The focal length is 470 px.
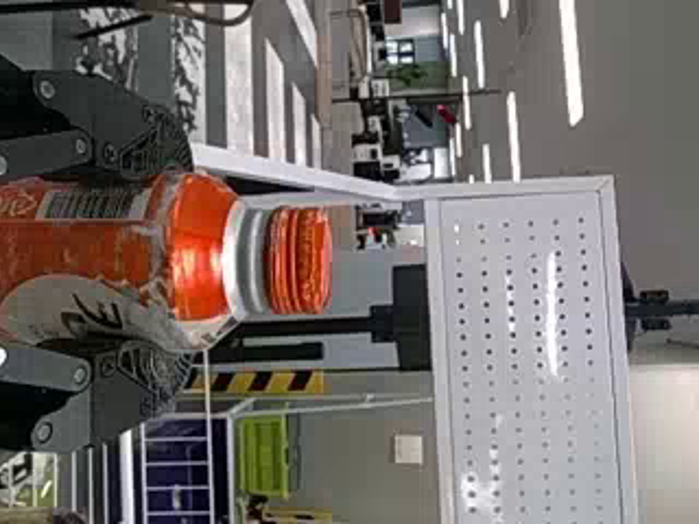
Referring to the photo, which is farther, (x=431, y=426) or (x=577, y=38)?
(x=577, y=38)

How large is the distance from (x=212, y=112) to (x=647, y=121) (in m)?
2.734

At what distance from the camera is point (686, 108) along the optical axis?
246.7cm

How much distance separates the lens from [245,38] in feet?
12.352

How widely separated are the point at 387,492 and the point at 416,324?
1094 millimetres

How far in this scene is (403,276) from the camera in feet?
5.069

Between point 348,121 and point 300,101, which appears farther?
point 348,121

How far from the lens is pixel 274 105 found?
4432mm

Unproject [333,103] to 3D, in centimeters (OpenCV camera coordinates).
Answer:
(-22.9, -224.1, 668.1)

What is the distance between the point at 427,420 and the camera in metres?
2.097

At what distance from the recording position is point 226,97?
328.9 centimetres

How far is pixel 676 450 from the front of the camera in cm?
193.9

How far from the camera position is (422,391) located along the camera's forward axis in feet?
6.995

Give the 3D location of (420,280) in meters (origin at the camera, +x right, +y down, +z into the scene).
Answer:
(0.228, 0.059, 1.513)

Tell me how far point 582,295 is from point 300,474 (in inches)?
70.58

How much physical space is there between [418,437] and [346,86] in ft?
21.777

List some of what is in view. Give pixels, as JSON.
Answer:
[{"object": "orange bottle", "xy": [101, 247]}]

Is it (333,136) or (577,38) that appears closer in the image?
(577,38)
